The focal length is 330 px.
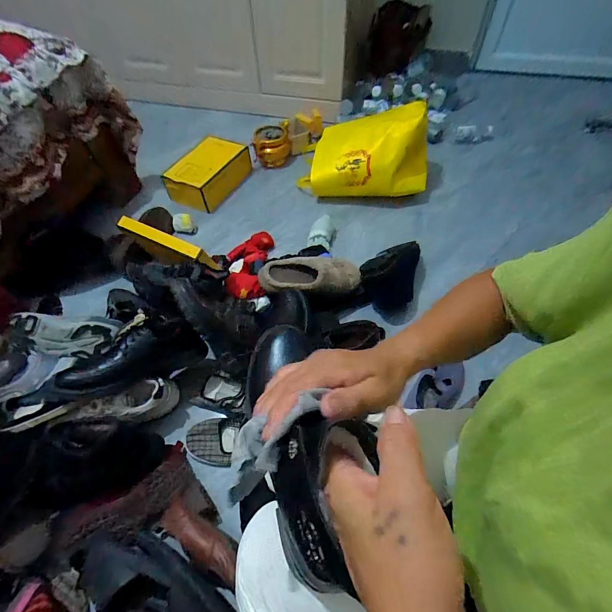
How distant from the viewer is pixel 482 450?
29.2 cm

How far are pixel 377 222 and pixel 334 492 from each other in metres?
1.004

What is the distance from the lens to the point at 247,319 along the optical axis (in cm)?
76.1

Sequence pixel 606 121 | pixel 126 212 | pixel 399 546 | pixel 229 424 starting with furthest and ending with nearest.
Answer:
pixel 606 121 > pixel 126 212 > pixel 229 424 > pixel 399 546

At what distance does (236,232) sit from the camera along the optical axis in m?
1.117

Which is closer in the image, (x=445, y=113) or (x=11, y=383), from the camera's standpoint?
(x=11, y=383)

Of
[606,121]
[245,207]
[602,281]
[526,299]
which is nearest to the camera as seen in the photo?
[602,281]

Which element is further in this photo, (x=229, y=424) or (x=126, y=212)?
(x=126, y=212)

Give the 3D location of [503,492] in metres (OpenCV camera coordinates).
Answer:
(0.150, 0.142, 0.255)

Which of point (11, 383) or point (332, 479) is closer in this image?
point (332, 479)

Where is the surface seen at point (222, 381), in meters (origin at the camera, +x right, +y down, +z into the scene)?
(-0.198, 0.181, 0.796)

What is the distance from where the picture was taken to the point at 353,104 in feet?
4.401

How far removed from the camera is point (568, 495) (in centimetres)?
21.7

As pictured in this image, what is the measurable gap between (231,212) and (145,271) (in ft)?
1.337

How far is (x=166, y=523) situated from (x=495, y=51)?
218.1cm

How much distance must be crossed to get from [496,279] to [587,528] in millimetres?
227

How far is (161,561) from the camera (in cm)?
56.2

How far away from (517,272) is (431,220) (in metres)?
0.821

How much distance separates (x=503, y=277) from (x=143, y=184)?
1293 millimetres

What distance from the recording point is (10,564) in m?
0.556

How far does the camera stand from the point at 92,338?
2.562 feet

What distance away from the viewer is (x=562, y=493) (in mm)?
221

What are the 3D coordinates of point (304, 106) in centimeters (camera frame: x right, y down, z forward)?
(-0.5, -91.5, 153.4)
